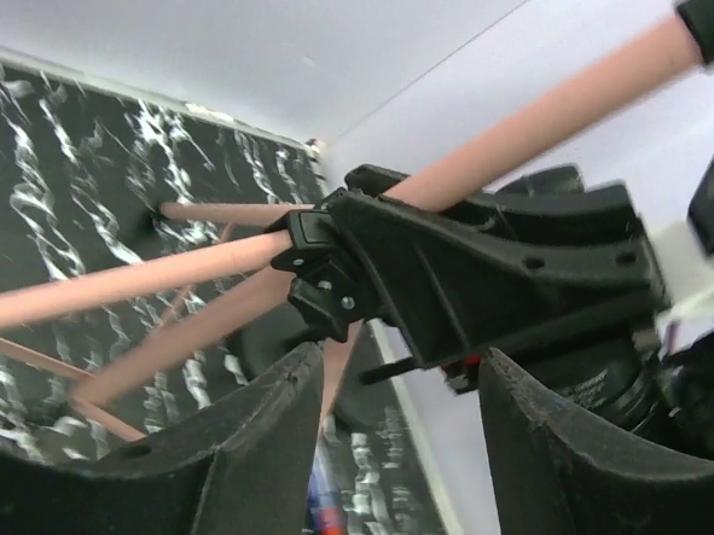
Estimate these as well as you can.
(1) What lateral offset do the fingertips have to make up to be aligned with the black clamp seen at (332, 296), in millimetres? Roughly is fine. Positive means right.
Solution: -29
